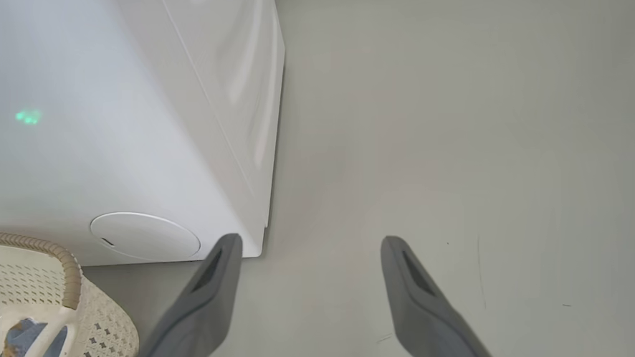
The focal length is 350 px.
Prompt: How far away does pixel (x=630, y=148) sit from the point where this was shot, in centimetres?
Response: 40.7 cm

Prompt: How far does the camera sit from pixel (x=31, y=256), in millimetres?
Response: 300 mm

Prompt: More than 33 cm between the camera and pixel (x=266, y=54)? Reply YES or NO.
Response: YES

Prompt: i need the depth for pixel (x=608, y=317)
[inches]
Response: 11.9 in

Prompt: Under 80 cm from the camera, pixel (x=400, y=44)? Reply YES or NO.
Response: YES

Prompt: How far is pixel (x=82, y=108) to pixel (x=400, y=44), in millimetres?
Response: 532 mm

